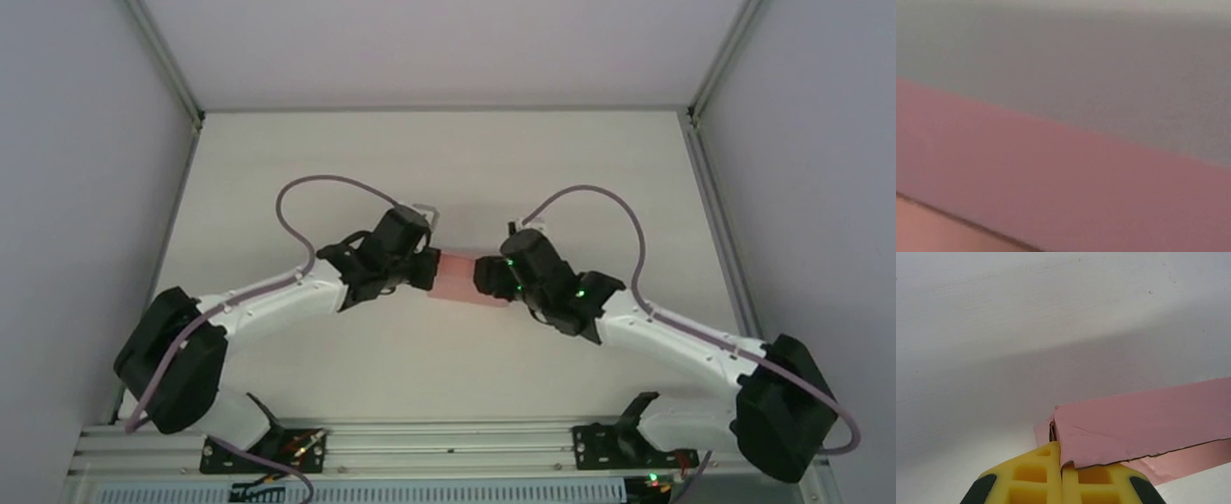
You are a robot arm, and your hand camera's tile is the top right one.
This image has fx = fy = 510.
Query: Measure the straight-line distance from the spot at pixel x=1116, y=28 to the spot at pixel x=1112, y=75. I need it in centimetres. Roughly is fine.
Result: Estimated: 2 centimetres.
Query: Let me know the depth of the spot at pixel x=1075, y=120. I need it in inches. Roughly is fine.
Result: It's 9 inches away.
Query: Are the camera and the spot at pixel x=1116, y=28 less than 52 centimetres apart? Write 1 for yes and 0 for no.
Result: 1
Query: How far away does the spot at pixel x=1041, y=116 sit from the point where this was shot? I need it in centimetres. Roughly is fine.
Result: I'd estimate 24 centimetres.
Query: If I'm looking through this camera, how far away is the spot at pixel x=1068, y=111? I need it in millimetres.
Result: Around 238 millimetres.
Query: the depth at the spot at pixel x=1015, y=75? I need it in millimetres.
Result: Its depth is about 254 millimetres.
